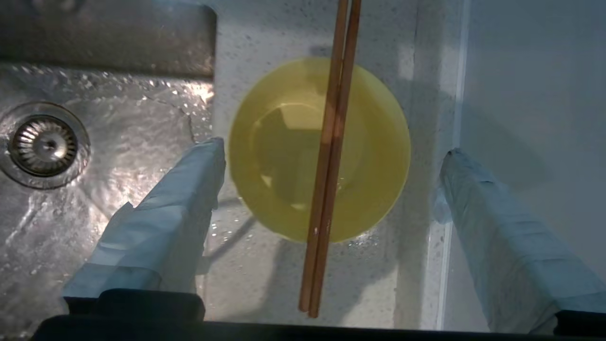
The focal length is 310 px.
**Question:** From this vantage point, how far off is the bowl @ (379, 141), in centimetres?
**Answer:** The bowl @ (379, 141) sits about 23.1cm away.

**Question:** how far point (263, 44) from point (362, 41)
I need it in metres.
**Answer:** Roughly 0.079m in a straight line.

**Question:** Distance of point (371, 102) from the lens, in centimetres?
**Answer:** The camera is 22.3cm from point (371, 102).

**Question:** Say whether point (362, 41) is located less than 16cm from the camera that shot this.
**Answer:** no

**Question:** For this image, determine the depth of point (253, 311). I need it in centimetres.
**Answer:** It's about 24.8cm away.

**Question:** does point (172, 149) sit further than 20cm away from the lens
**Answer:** yes

